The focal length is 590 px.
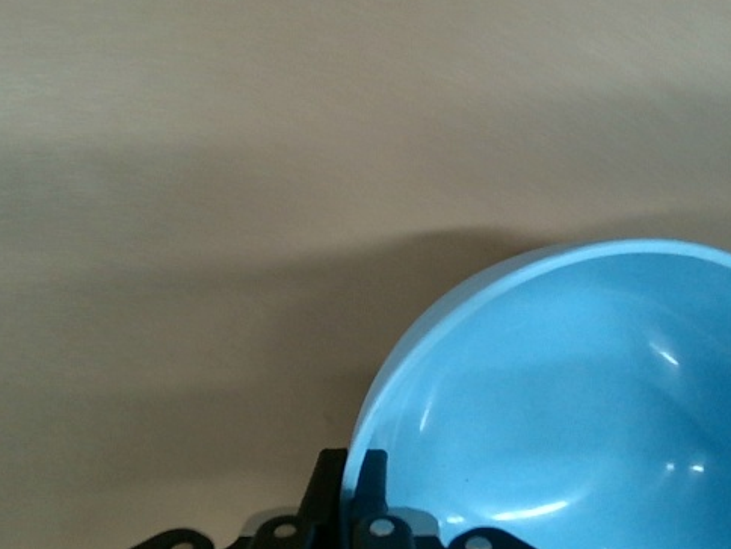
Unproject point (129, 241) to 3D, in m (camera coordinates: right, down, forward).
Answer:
(-0.075, -0.011, 0.190)

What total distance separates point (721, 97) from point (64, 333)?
22.6cm

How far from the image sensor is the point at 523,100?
178 millimetres

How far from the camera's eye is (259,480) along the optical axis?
21.2 cm

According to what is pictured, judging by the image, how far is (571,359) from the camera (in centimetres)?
17.6

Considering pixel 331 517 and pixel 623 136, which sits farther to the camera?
pixel 623 136

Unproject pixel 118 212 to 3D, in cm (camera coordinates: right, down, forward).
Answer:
(-7.8, -2.0, 18.7)

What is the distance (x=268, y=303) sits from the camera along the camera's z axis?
19.4cm

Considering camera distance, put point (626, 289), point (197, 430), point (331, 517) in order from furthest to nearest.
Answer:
point (197, 430)
point (626, 289)
point (331, 517)

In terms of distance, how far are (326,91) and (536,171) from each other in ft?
0.231

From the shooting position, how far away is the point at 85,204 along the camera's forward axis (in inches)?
7.35

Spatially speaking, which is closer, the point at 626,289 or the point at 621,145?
the point at 626,289

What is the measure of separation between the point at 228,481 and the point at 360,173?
0.119 meters

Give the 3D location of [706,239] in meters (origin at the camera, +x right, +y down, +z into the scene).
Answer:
(0.114, -0.012, 0.190)

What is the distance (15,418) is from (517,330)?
0.172 m

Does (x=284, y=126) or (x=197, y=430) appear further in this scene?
(x=197, y=430)

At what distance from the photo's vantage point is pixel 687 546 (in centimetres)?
16.5

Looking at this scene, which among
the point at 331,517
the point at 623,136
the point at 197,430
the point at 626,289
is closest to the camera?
the point at 331,517

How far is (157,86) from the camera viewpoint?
17.7 cm

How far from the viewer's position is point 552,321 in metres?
0.172

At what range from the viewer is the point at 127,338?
0.198 m

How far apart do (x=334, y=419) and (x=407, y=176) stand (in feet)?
0.287

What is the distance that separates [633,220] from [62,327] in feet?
0.630
